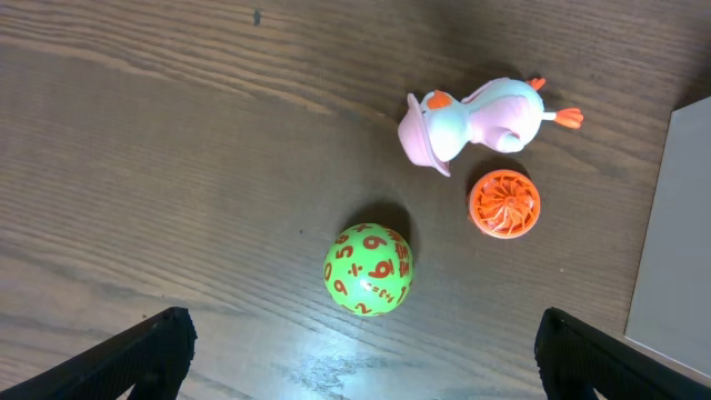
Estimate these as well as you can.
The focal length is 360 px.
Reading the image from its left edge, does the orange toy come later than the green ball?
Yes
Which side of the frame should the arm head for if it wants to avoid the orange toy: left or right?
Left
